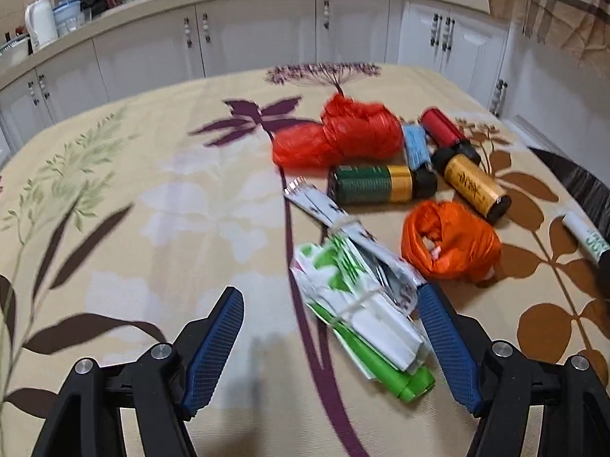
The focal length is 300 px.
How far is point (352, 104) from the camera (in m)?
0.202
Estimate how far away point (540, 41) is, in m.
0.404
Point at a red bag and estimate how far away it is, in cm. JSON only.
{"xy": [354, 130], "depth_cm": 20.0}
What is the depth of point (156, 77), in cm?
90.2
